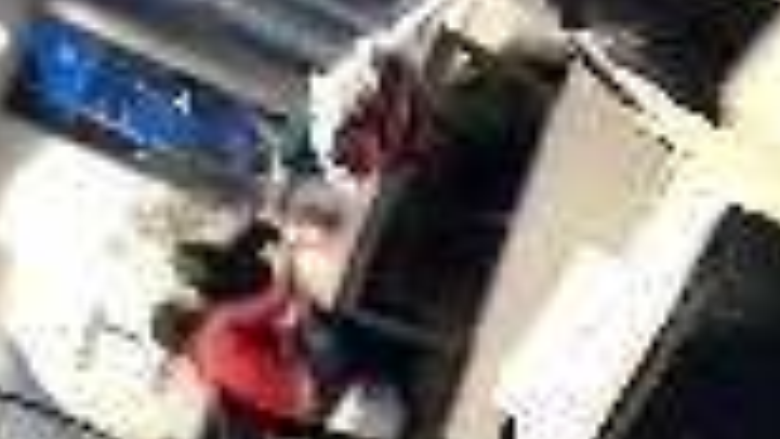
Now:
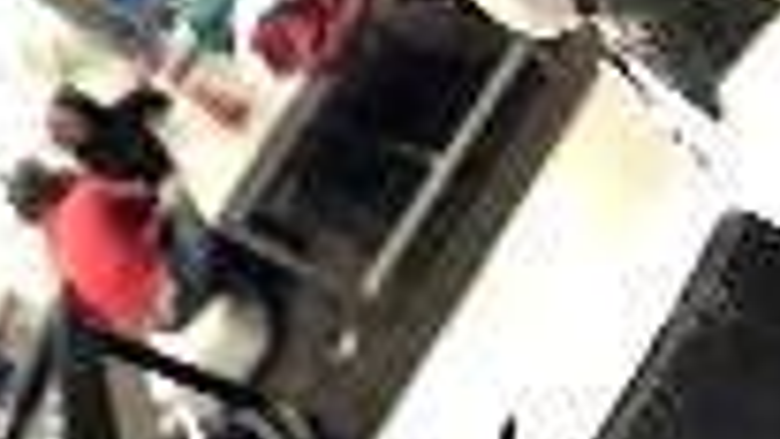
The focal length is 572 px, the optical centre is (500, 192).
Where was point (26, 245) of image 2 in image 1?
[176, 383]
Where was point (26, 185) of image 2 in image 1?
[164, 322]
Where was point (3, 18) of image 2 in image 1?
[110, 197]
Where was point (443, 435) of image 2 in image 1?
[496, 375]
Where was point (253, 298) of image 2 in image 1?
[384, 379]
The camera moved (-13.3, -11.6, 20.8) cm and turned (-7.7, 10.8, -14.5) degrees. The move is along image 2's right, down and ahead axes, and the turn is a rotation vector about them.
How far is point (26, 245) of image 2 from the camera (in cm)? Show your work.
Match in image 1: (176, 383)
Lens distortion: too large to triangulate
Estimated depth ≈ 414.7 cm
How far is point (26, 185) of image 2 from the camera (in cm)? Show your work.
Match in image 1: (164, 322)
Lens distortion: too large to triangulate
Estimated depth ≈ 145.2 cm
